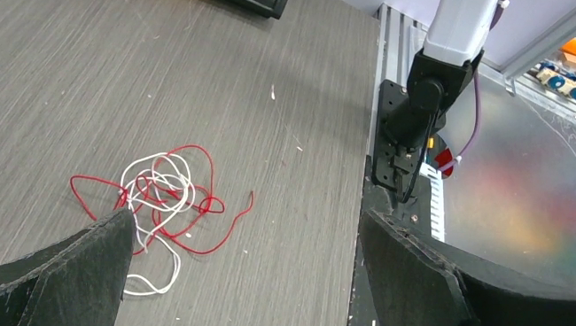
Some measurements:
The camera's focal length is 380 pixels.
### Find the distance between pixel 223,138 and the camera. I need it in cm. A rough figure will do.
From the viewpoint of this photo, pixel 223,138 is 46 centimeters away.

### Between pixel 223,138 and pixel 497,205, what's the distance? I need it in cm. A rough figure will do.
The straight-line distance between pixel 223,138 and pixel 497,205 is 43 centimeters.

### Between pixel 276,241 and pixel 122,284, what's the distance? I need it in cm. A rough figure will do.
The segment joining pixel 276,241 and pixel 122,284 has a length of 30 centimeters.

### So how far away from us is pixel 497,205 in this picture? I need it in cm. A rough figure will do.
Seen from the camera, pixel 497,205 lies at a depth of 60 centimeters.

